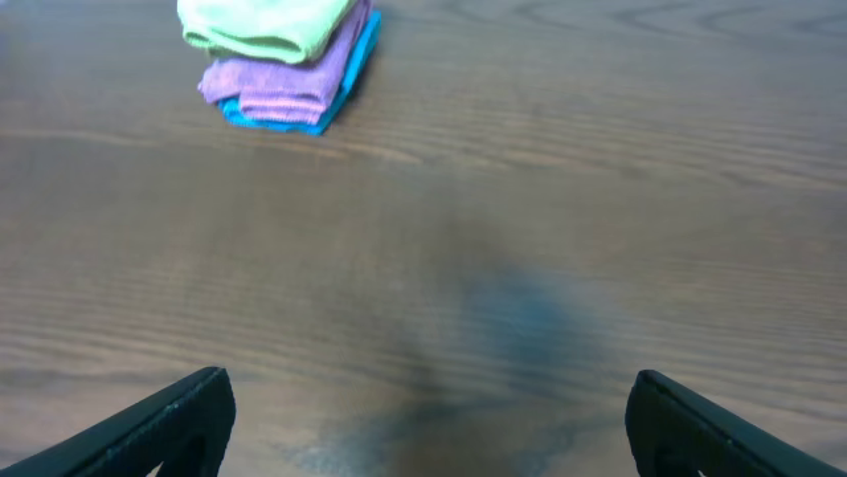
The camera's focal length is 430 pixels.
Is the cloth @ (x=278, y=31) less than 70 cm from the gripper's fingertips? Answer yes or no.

Yes.

